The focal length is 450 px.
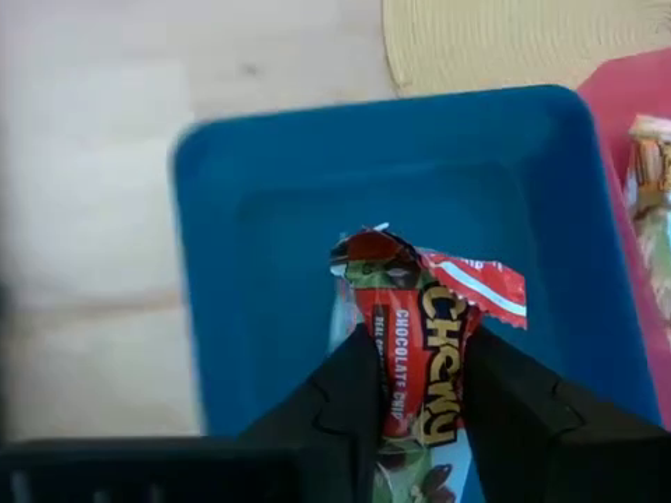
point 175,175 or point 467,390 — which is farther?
point 175,175

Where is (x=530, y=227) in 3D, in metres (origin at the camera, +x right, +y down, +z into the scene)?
(0.111, -0.014, 0.248)

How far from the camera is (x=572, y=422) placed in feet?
0.189

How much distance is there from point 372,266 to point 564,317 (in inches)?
7.10

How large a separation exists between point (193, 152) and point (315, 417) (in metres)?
0.159

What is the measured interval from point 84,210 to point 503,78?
248 mm

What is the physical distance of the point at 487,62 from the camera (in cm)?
26.5

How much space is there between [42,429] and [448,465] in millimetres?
227

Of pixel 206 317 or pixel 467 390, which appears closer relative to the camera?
pixel 467 390

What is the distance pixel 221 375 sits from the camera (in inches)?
7.96

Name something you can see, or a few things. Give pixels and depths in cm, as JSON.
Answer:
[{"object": "red-green bar", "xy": [413, 370], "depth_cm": 8.5}]

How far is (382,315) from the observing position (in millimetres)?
88

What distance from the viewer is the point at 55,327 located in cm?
24.2

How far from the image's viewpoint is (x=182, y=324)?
0.243 metres

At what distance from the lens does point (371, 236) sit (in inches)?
3.77

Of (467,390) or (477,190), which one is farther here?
(477,190)

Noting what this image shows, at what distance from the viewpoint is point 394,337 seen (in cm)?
8.6

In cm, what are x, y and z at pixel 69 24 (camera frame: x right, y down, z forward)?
(-14.9, -12.8, 26.6)
